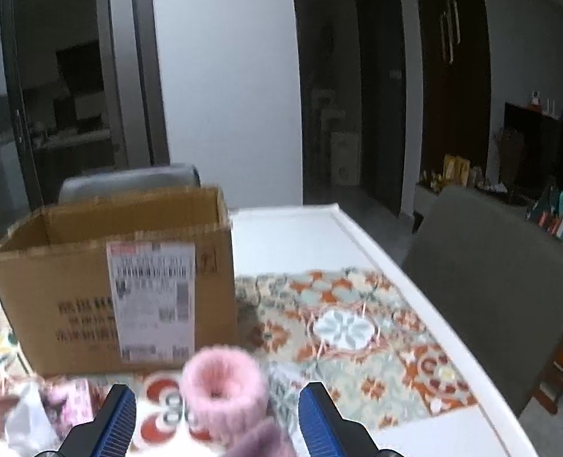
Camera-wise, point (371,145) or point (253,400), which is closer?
point (253,400)

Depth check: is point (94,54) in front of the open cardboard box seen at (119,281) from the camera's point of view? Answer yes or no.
no

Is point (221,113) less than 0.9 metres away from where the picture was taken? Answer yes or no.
no

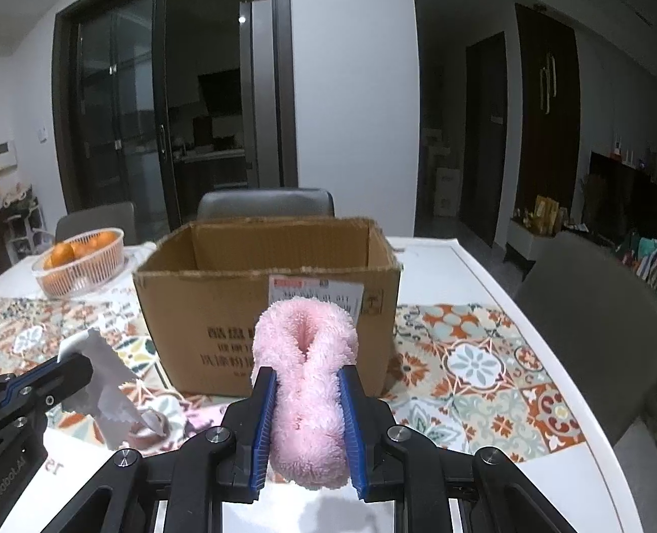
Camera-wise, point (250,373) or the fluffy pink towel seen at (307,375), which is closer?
the fluffy pink towel seen at (307,375)

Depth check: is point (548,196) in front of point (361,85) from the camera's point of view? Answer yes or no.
no

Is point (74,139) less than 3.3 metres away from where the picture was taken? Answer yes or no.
yes

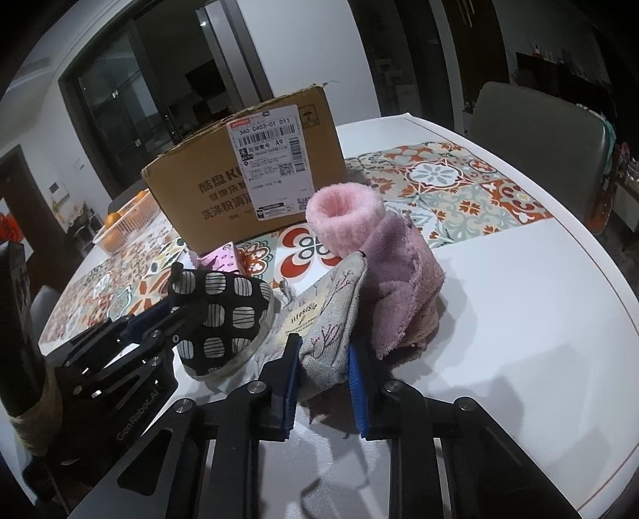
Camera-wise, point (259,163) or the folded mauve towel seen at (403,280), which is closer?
the folded mauve towel seen at (403,280)

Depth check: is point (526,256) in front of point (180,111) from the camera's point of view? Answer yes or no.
yes

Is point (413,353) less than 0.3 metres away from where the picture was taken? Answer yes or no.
yes

